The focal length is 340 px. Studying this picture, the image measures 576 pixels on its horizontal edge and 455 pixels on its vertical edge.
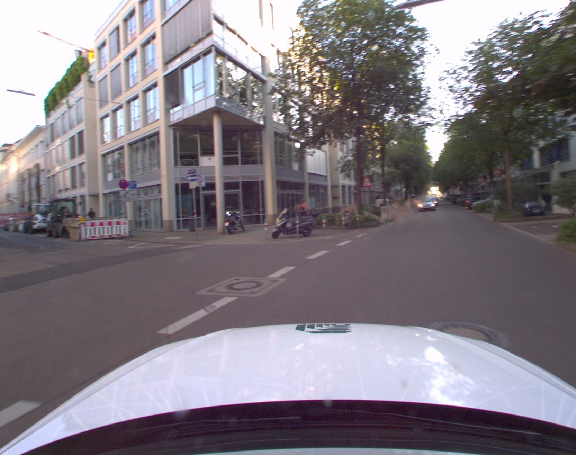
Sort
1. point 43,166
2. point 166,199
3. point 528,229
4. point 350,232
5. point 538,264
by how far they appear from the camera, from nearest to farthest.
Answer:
point 538,264
point 528,229
point 350,232
point 166,199
point 43,166

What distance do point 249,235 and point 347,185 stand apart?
26.0 m

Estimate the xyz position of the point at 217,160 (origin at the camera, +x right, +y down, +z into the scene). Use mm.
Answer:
(-3787, -3624, 18536)

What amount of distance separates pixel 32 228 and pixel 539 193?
39.4m

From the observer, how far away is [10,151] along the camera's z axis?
70.5 meters

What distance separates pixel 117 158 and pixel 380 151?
71.5 ft

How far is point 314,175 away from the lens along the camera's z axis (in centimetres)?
3054

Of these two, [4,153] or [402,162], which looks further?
[4,153]

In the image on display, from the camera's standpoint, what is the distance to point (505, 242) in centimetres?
998

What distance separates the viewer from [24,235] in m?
29.1

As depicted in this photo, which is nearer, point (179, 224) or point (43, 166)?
point (179, 224)

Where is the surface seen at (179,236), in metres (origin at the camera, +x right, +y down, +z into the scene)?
(-5.70, 0.41, 18.66)

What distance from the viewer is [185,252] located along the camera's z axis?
11.9 meters

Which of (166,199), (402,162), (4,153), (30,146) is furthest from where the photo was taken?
(4,153)

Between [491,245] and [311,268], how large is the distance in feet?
18.6

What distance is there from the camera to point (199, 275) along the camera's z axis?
7.75 m

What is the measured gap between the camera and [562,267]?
20.7ft

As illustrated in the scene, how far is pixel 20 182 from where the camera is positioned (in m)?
63.8

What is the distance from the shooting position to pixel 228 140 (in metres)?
27.2

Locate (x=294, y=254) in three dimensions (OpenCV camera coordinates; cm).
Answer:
(23, 74, 978)

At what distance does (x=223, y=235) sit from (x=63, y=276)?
8855mm

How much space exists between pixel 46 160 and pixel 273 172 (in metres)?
39.6

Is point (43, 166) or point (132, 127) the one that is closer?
point (132, 127)
